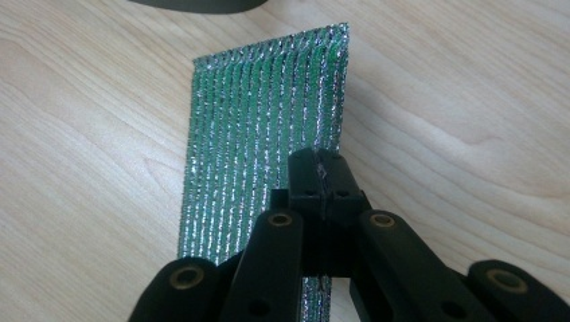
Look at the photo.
Tell me how far into the scene the spot at pixel <352, 150> sits, measured from the camera. (Unit: inches) Just the number.

6.5

How far away from the viewer does the spot at pixel <375, 247> sit in inches? Just the number.

2.5

Calculate the distance from the spot at pixel <84, 297> to the spot at pixel <285, 79>. (Unit: inches) Just the number.

6.5

Please compare the spot at pixel <84, 297> and the spot at pixel <285, 79> and say which is nearer to the camera.

spot at pixel <285, 79>

